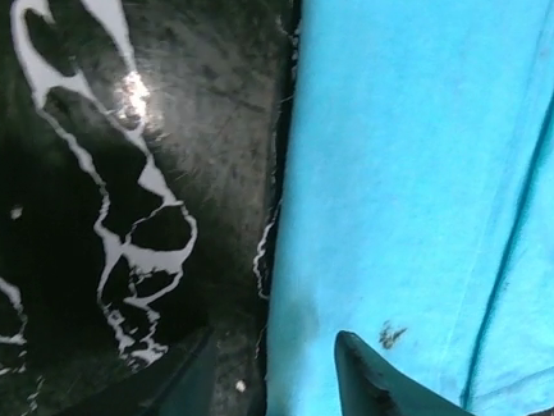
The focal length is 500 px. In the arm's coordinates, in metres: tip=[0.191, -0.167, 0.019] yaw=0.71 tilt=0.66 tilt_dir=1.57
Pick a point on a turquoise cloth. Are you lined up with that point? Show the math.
Turquoise cloth: pixel (486, 192)
Where the gripper would land if lowered vertically: (256, 329)
Gap right in the picture ~ 0.088 m
Gap up in the picture ~ 0.038 m
Picture right, in the arm's axes = (cos(yaw), sin(yaw)) = (cos(0.71), sin(0.71)) = (0.758, 0.652)
Picture up, in the arm's axes = (-sin(yaw), cos(yaw)) = (-0.652, 0.758)
Move = gap right * picture right + gap up * picture up = 0.088 * (0.758, 0.652) + 0.038 * (-0.652, 0.758) = (0.042, 0.086) m
Goal = tip + move = (0.191, -0.167) + (0.042, 0.086) = (0.233, -0.081) m
Distance to move = sqrt(0.042**2 + 0.086**2) = 0.096 m
Lined up (within 0.02 m)? 0.096 >= 0.02, so no
